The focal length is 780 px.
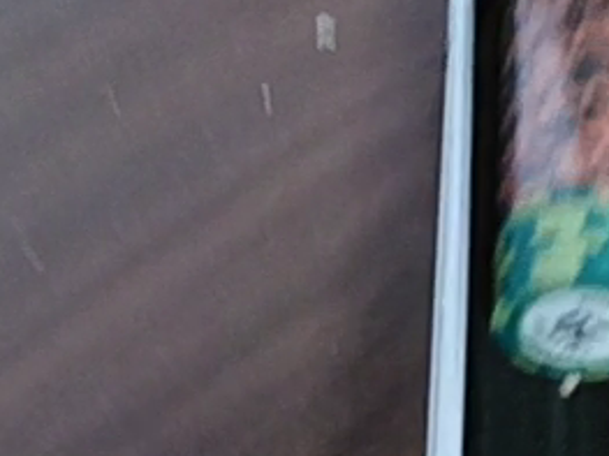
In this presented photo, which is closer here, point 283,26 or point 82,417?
point 82,417

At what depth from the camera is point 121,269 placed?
20.4 centimetres

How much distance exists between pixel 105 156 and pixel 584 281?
0.459 feet

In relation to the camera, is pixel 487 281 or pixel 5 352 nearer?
pixel 487 281

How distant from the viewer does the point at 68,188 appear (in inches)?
8.59

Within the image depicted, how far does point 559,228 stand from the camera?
15.3cm

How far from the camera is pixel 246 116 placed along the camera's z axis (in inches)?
8.94

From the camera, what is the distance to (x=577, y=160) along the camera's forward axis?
0.525ft

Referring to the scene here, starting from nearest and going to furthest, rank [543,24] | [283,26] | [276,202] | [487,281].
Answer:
[487,281] < [543,24] < [276,202] < [283,26]

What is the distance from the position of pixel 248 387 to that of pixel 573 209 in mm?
86

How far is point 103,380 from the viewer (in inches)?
7.40

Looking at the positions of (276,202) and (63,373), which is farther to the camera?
(276,202)

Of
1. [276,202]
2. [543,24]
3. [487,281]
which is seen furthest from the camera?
[276,202]

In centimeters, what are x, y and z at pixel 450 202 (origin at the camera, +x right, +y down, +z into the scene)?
(3.2, -0.6, 16.9)

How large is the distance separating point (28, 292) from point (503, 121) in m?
0.129

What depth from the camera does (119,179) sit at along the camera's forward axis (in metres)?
0.218

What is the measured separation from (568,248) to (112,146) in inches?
5.32

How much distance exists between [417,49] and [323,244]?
7.5 centimetres

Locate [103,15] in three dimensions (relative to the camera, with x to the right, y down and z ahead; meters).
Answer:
(-0.069, -0.073, 0.255)

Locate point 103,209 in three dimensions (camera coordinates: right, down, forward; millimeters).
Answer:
(-56, -6, 214)

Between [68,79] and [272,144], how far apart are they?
0.239ft

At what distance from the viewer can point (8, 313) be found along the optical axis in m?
0.199

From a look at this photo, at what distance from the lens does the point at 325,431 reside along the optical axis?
0.178 m
